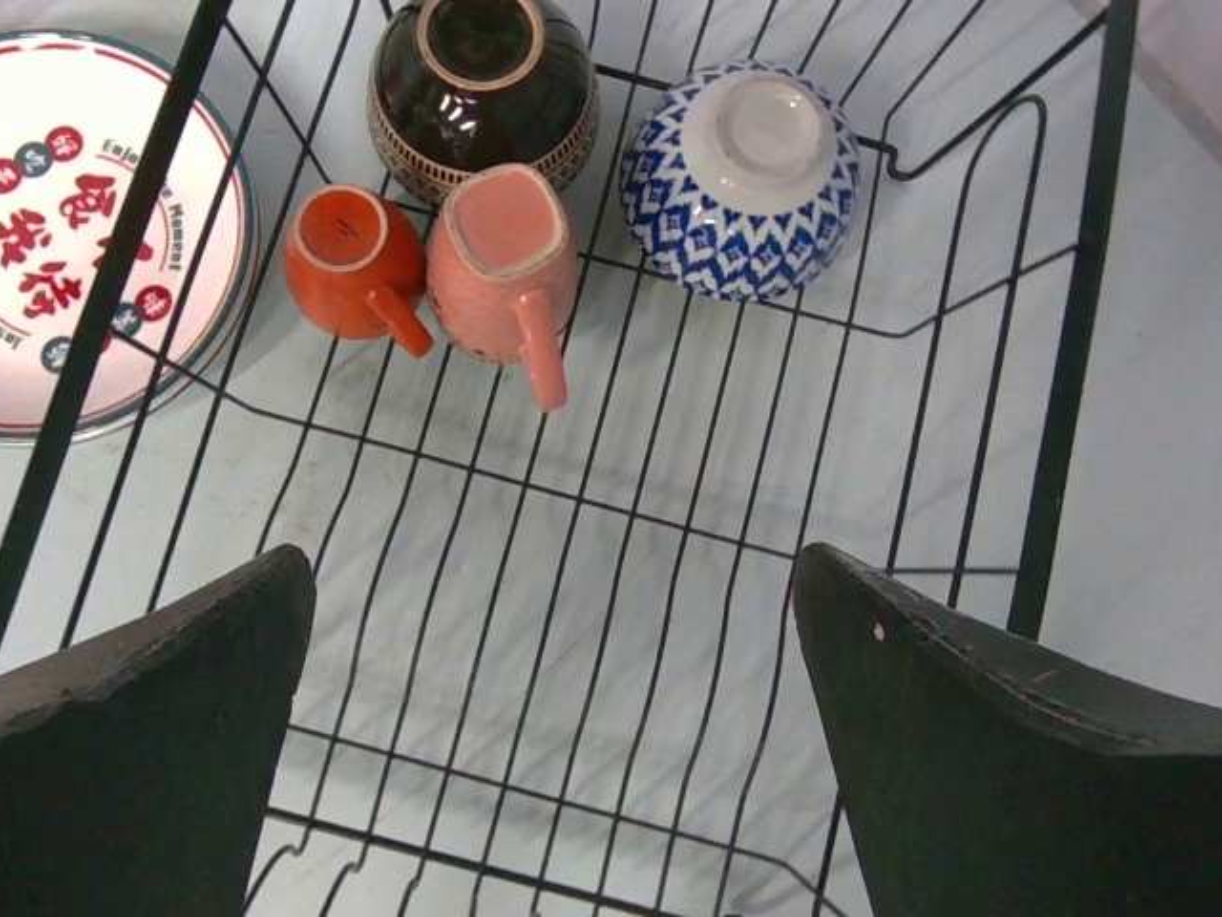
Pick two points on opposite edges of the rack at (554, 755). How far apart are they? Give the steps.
True size ~ 32.6 cm
Opposite edges: (31, 457), (1068, 457)
Apparent size = 1068 - 31 = 1037 px
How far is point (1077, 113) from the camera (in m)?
0.443
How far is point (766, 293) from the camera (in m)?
0.393
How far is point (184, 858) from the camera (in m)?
0.098
